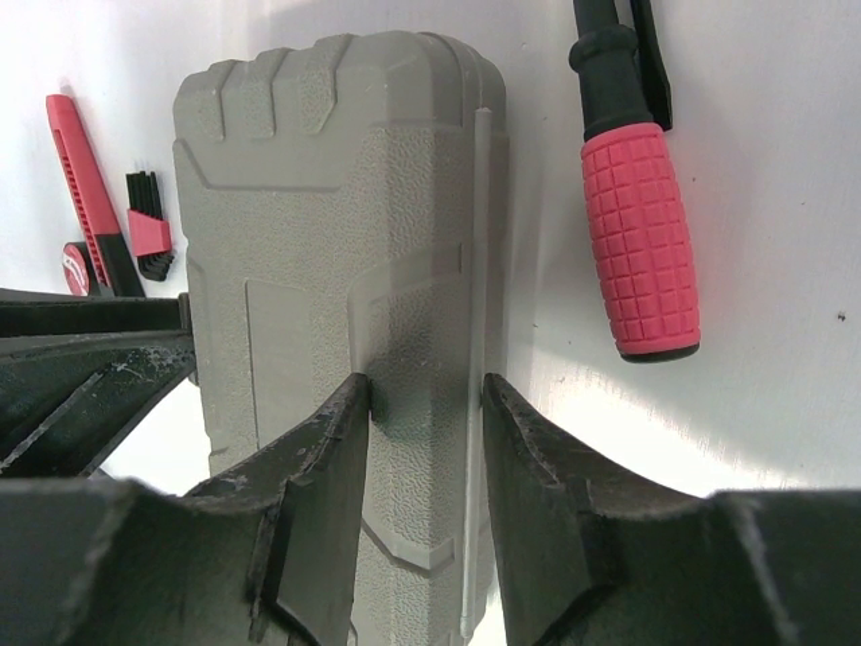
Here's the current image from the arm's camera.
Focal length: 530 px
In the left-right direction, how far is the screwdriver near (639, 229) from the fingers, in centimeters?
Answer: 4.9 centimetres right
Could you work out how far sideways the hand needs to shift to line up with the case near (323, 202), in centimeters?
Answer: 2.9 centimetres left
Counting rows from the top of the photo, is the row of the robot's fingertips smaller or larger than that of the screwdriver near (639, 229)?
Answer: larger
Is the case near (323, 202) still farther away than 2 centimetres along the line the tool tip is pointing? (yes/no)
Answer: yes
